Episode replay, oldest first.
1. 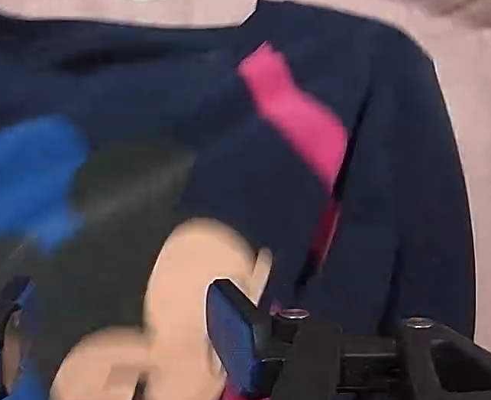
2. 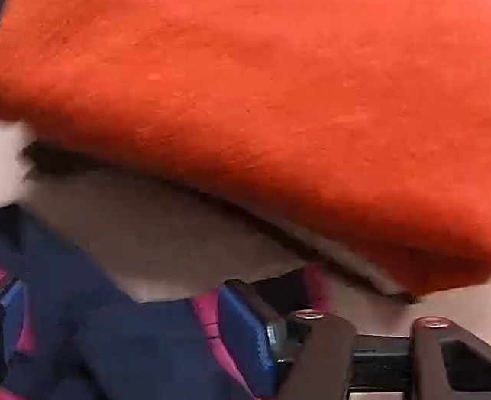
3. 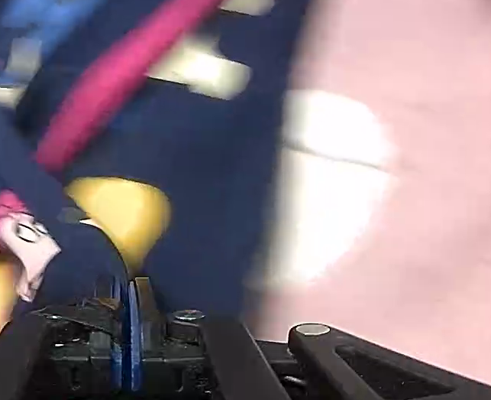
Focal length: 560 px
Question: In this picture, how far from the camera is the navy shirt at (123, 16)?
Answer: 28.4 cm

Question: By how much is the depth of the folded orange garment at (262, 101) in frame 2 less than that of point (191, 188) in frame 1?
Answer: 5.4 cm

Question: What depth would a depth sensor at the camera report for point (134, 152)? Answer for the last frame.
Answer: 23.7 cm

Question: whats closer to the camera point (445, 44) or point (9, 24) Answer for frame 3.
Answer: point (445, 44)

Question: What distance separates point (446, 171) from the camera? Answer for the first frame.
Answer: 23.4 cm

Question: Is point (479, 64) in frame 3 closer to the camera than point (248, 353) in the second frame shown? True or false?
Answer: false

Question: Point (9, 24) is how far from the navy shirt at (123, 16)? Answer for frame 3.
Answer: 15.6 cm

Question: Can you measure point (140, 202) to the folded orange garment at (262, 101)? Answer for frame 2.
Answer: 9.0 cm

